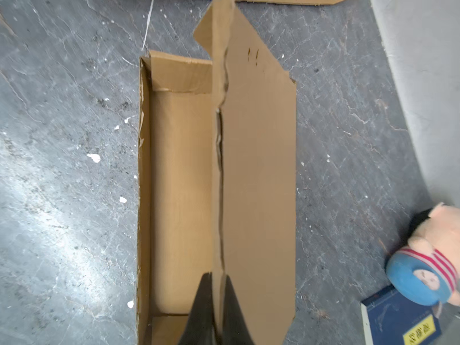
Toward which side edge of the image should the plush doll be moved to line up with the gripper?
left
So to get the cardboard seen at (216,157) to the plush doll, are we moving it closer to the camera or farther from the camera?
farther
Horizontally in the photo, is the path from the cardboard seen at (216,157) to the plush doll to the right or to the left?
right
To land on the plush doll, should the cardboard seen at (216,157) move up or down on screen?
down
